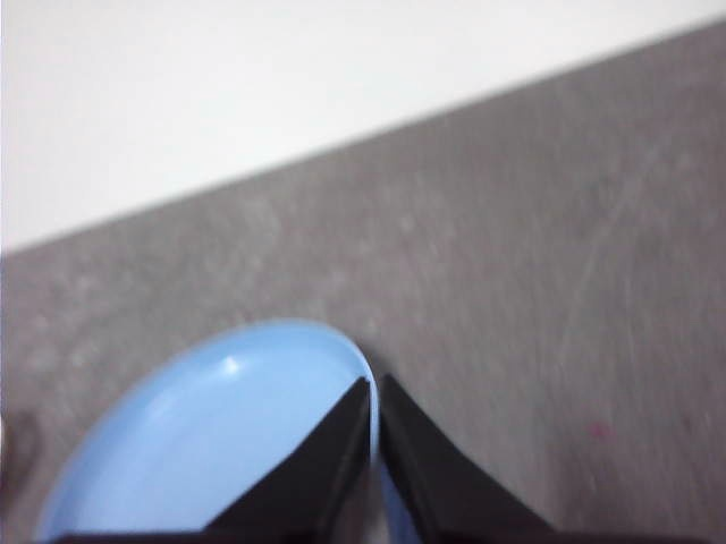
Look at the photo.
Of the blue plate at (217, 443) and the surface at (259, 311), which one is farther from the camera? Answer: The surface at (259, 311)
How far is it from the blue plate at (217, 443) over to the surface at (576, 489)? Answer: 20.3 cm
Q: distance between the surface at (479, 456) and the surface at (344, 87)? Answer: 53.7 cm
